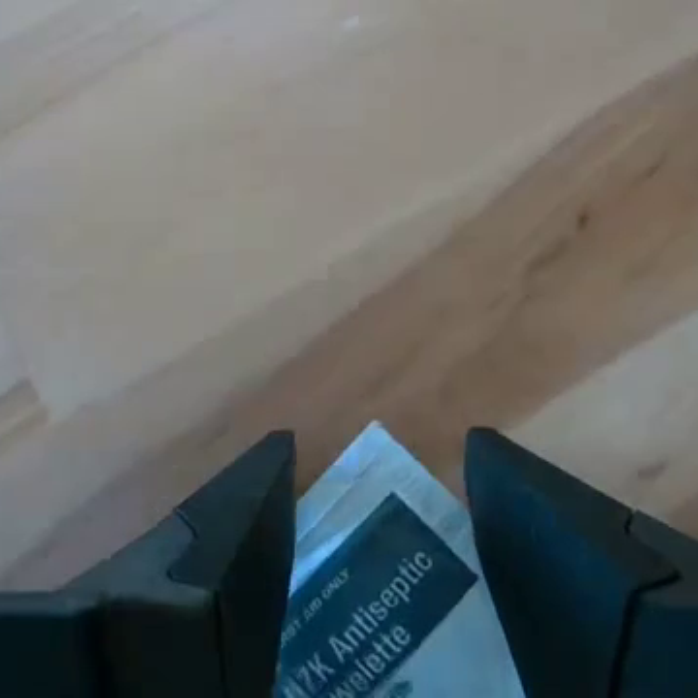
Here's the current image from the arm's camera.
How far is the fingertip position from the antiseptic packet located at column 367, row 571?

1.8 cm

